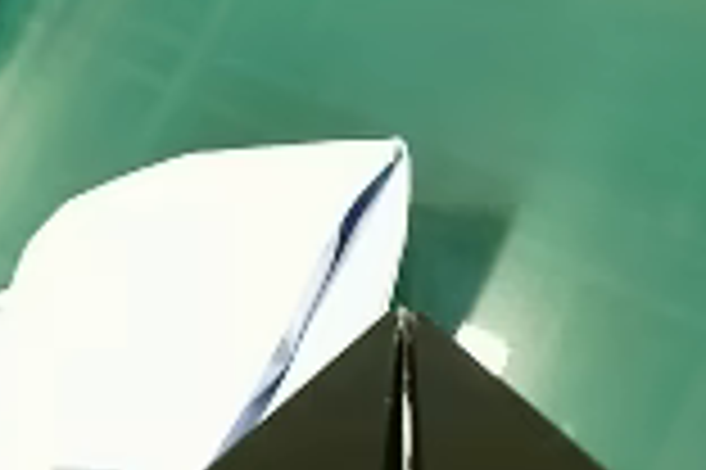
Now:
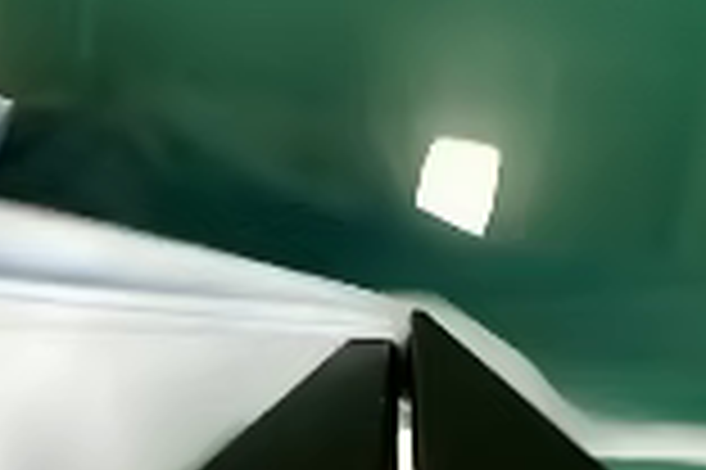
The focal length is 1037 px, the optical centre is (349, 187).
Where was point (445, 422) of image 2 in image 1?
on the gripper
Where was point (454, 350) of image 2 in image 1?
on the gripper
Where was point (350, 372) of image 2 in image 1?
on the gripper
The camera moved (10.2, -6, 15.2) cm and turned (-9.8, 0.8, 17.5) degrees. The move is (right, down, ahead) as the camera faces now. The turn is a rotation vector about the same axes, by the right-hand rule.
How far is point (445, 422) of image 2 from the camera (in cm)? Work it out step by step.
Same point in image 1: it moves with the camera, so can't triangulate
Estimated depth ≈ 12.4 cm
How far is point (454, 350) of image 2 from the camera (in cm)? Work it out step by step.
Same point in image 1: it moves with the camera, so can't triangulate
Estimated depth ≈ 14.8 cm
